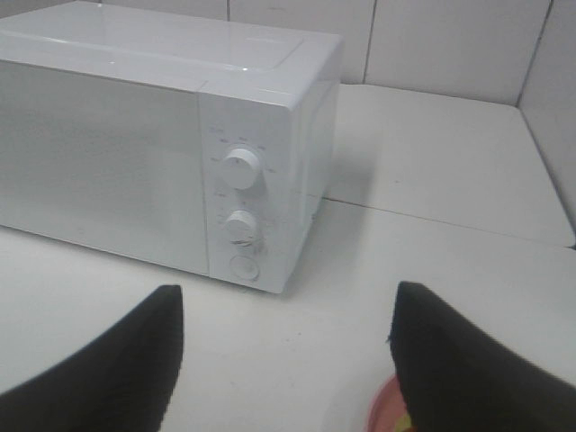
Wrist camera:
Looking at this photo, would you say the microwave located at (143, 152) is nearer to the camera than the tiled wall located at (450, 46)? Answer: yep
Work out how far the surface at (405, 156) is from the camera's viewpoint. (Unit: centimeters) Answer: Roughly 87.3 centimeters from the viewpoint.
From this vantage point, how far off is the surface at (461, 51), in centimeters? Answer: Roughly 106.5 centimeters.
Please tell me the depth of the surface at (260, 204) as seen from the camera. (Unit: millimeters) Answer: About 467 millimeters from the camera.
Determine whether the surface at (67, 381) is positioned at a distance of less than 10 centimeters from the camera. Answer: yep
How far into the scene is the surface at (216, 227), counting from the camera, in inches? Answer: The surface at (216, 227) sits about 19.7 inches away.
